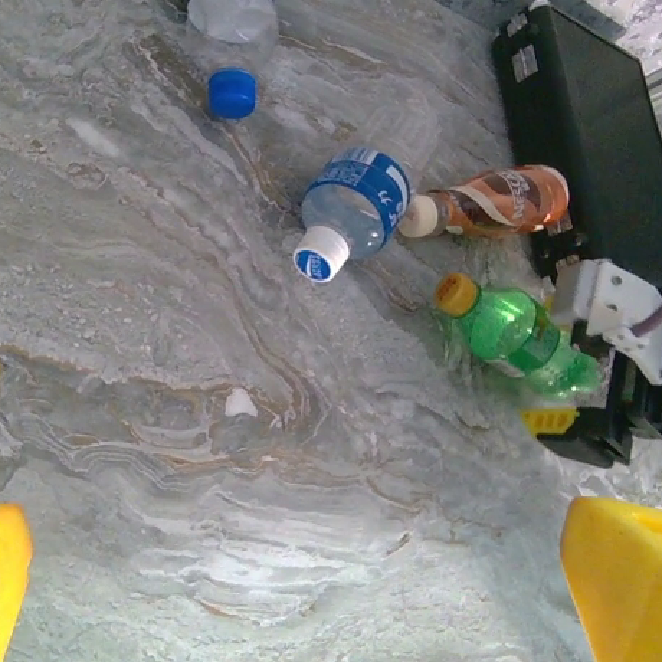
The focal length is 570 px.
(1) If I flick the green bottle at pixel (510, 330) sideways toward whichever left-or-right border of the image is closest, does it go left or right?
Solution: right
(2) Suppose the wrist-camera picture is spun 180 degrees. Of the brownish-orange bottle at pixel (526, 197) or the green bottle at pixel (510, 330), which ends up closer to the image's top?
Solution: the green bottle
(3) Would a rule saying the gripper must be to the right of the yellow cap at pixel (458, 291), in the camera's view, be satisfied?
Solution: no
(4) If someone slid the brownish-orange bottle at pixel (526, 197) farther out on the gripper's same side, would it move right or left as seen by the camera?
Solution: right
